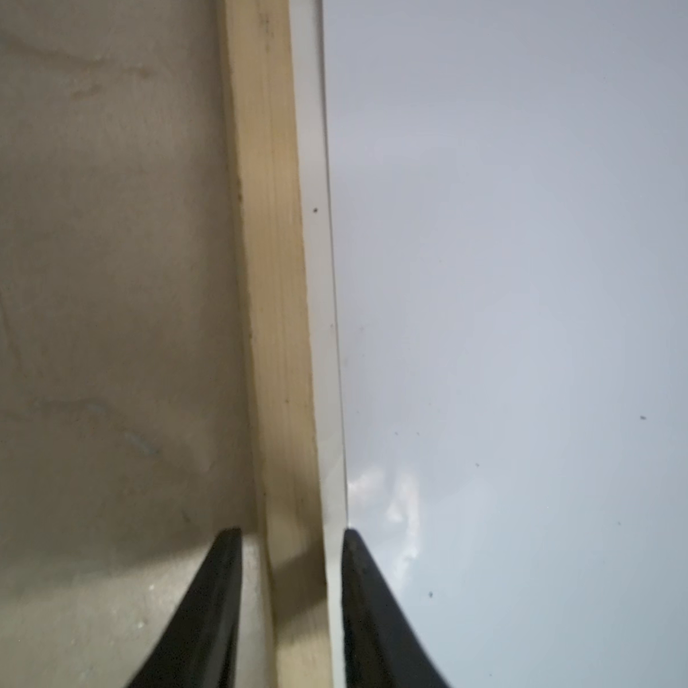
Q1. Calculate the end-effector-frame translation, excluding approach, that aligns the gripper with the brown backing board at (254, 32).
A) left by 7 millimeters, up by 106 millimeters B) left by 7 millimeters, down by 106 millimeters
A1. A

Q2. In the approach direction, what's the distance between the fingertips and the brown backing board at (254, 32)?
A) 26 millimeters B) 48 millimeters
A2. B

